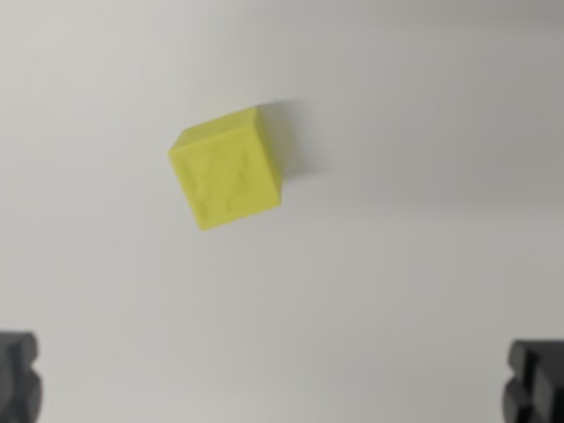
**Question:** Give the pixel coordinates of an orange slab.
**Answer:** Not in this picture.

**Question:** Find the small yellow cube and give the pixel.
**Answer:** (227, 168)

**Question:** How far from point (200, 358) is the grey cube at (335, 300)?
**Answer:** Not in the image.

